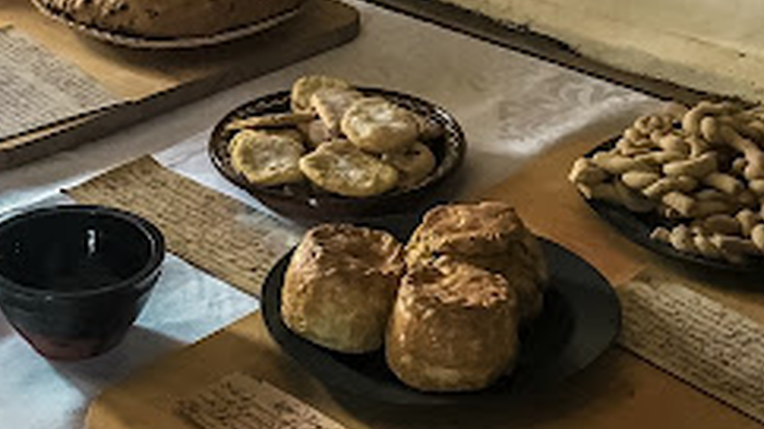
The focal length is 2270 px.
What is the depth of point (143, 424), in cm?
125.9
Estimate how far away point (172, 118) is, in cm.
166.8
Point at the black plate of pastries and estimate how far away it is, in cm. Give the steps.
Position in the image: (440, 310)
Opposite edges: (263, 307), (617, 317)
Span in pixels = √((617 - 263)² + (317 - 307)²) = 354 px
Physical span ≈ 20.2 cm
Depth = focal length × physical span / span in pixels = 2270 × 20.2 / 354 = 129.5 cm
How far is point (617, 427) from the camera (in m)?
1.26
